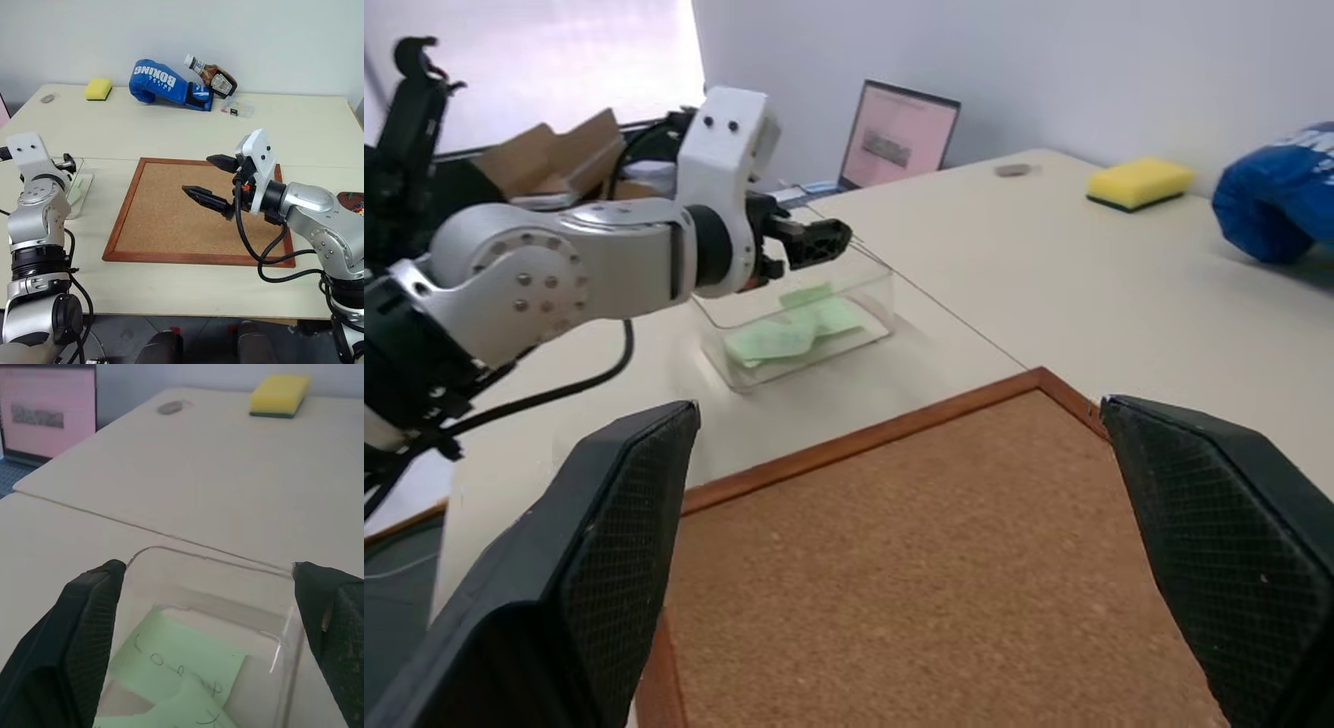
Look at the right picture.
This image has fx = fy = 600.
Depth estimate for the point at (745, 196), please. In millimetres, please. Number only.
Answer:
380
Depth estimate for the point at (773, 696), please. In millimetres, please. Number only.
Answer:
243
Depth estimate for the point at (879, 449), please. In millimetres, please. Number only.
Answer:
368
Depth estimate for the point at (541, 263), please. In millimetres, please. Number only.
Answer:
262
Depth estimate for the point at (1253, 588), please. In millimetres, please. Number only.
Answer:
65
Depth estimate for the point at (1027, 650), please. In millimetres, please. Number only.
Answer:
251
